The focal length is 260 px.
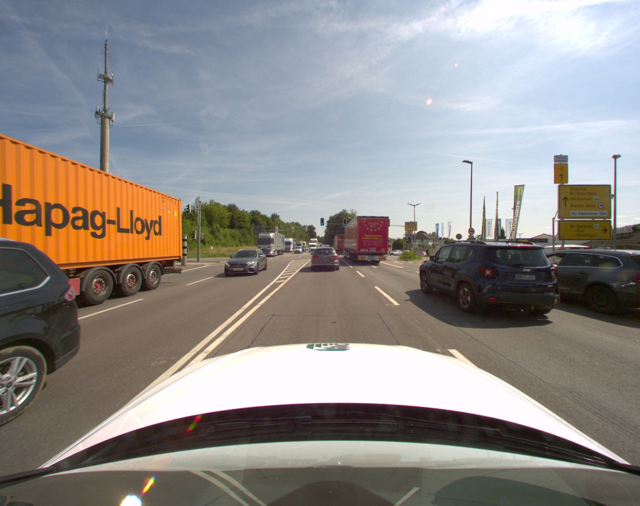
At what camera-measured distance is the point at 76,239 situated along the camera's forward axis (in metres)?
7.20

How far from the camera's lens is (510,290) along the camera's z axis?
16.4 ft

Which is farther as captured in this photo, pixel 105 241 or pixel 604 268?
pixel 105 241

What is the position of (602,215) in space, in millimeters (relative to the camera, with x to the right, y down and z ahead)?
(12399, -1641, 11268)

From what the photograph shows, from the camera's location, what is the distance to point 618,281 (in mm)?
5620

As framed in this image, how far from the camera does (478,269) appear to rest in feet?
18.3

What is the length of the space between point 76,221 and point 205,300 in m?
3.96

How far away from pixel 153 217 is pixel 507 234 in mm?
59770

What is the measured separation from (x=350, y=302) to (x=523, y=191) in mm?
32228

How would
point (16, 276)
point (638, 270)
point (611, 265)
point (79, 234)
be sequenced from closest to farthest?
1. point (16, 276)
2. point (638, 270)
3. point (611, 265)
4. point (79, 234)

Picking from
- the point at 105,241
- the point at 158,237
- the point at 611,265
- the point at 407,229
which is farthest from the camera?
the point at 407,229

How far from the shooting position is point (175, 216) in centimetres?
1241

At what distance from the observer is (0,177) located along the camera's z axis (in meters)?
5.38

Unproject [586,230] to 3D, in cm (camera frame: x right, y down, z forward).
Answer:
(1172, -99, 1132)

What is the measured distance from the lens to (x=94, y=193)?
7.77 m

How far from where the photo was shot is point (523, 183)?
1140 inches

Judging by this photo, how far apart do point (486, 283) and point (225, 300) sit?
6732mm

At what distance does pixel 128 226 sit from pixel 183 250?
13.2 feet

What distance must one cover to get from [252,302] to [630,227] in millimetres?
31462

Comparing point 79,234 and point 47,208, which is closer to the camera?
point 47,208

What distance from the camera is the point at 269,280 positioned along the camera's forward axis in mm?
12397

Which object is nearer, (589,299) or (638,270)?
(638,270)

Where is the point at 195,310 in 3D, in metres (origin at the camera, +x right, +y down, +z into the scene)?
(-3.14, 1.44, 6.74)
